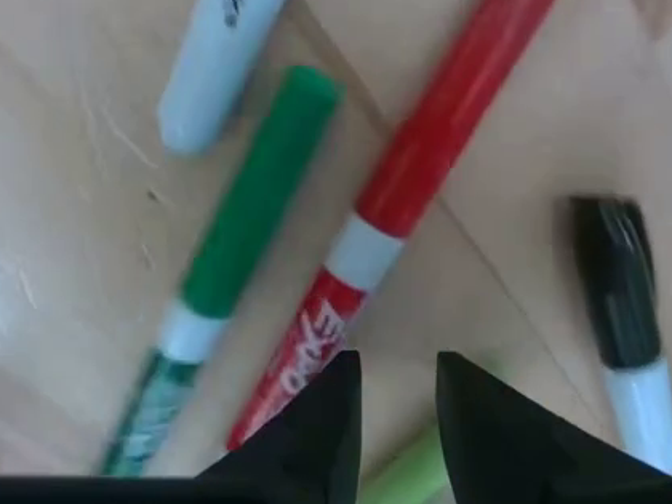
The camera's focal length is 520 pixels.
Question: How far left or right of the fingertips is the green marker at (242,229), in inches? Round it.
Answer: left: 1 inch

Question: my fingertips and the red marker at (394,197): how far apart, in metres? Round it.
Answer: 0.04 metres

